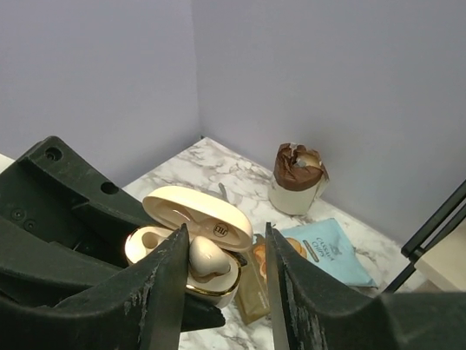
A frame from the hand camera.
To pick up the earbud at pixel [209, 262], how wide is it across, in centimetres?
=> around 1.8 cm
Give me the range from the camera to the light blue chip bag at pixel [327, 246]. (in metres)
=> around 0.706 m
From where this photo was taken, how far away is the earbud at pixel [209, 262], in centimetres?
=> around 15.0 cm
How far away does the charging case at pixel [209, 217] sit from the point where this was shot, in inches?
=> around 6.0 in
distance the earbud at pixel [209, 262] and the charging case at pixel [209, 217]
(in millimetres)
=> around 20 mm
